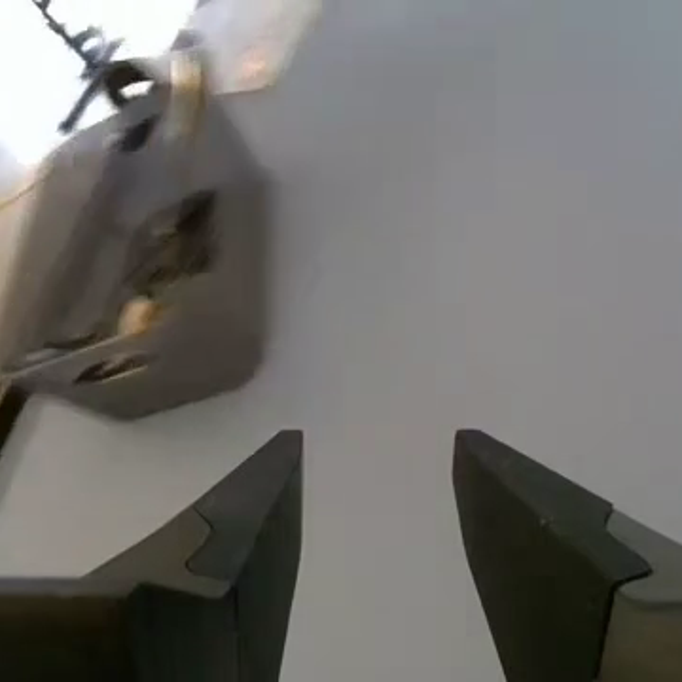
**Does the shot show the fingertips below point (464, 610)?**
No.

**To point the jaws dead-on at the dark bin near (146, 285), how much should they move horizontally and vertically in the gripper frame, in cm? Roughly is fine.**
Left: 12 cm / down: 4 cm.

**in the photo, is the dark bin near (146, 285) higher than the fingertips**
Yes.

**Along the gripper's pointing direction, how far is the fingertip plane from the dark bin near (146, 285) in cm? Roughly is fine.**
28 cm.

